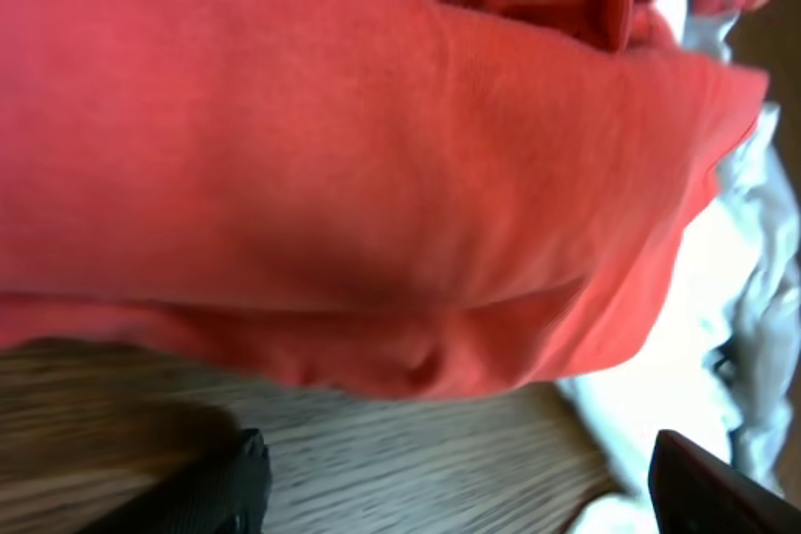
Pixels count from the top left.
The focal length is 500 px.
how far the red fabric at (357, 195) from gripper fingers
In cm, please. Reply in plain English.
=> The separation between the fingertips and the red fabric at (357, 195) measures 5.4 cm.
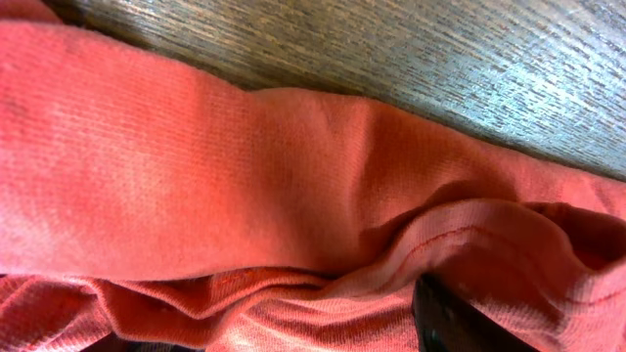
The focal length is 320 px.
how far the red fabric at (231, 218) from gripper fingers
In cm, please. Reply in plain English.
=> The separation between the fingertips and the red fabric measures 4.1 cm.
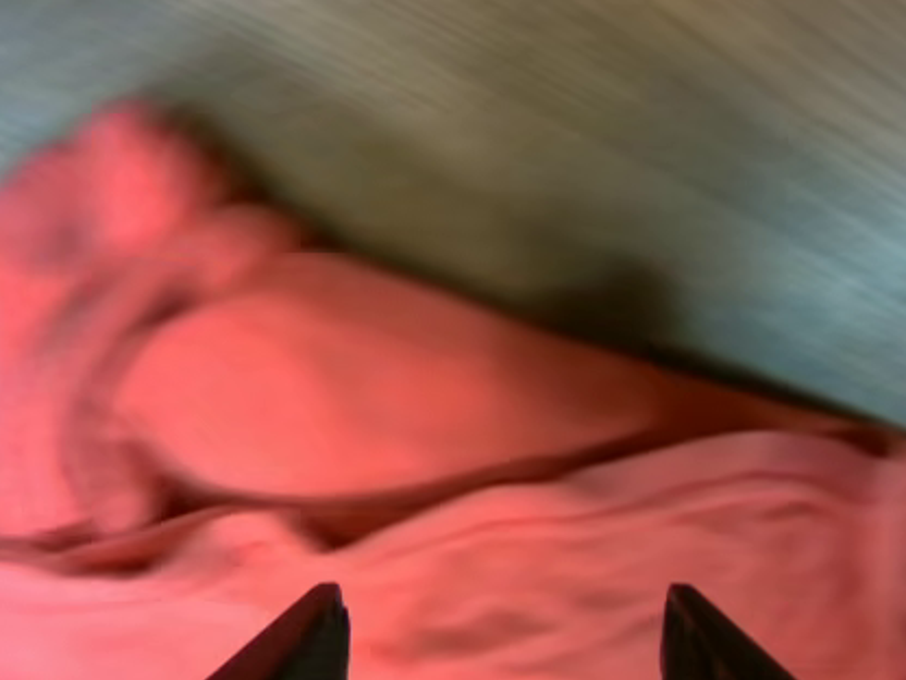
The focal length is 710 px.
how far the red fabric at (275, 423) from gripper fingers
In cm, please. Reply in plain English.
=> The separation between the fingertips and the red fabric measures 7.5 cm.
